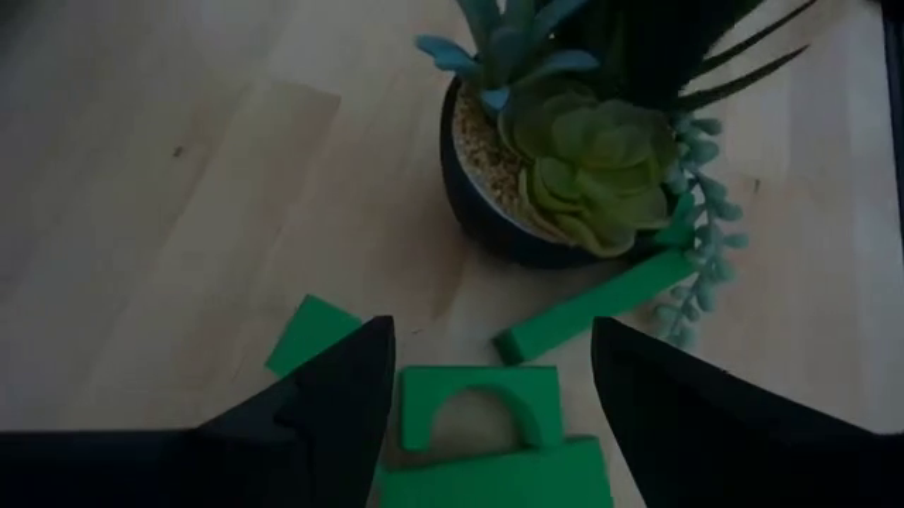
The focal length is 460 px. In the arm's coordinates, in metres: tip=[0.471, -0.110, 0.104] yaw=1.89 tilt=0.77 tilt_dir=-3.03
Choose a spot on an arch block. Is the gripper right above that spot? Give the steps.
Arch block: at (480, 409)
Where the gripper would land: (448, 378)
Offset right in the picture ~ 0.019 m
Offset up in the picture ~ -0.008 m
Picture right, in the arm's axes = (cos(yaw), sin(yaw)) = (cos(1.89), sin(1.89)) = (-0.314, 0.949)
Picture up, in the arm's axes = (-sin(yaw), cos(yaw)) = (-0.949, -0.314)
Move = offset right * picture right + offset up * picture up = 0.019 * (-0.314, 0.949) + (-0.008) * (-0.949, -0.314) = (0.002, 0.021) m
Goal = tip + move = (0.471, -0.110) + (0.002, 0.021) = (0.473, -0.089) m
Length of the move = sqrt(0.002**2 + 0.021**2) = 0.021 m
Lined up (within 0.02 m)? 0.021 >= 0.02, so no
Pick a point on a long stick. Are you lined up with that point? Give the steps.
Long stick: at (593, 305)
Where the gripper would land: (448, 378)
Offset right in the picture ~ 0.065 m
Offset up in the picture ~ 0.033 m
Picture right, in the arm's axes = (cos(yaw), sin(yaw)) = (cos(1.89), sin(1.89)) = (-0.314, 0.949)
Picture up, in the arm's axes = (-sin(yaw), cos(yaw)) = (-0.949, -0.314)
Move = offset right * picture right + offset up * picture up = 0.065 * (-0.314, 0.949) + 0.033 * (-0.949, -0.314) = (-0.052, 0.051) m
Goal = tip + move = (0.471, -0.110) + (-0.052, 0.051) = (0.419, -0.059) m
Length of the move = sqrt((-0.052)**2 + 0.051**2) = 0.073 m
Lined up (within 0.02 m)? 0.073 >= 0.02, so no
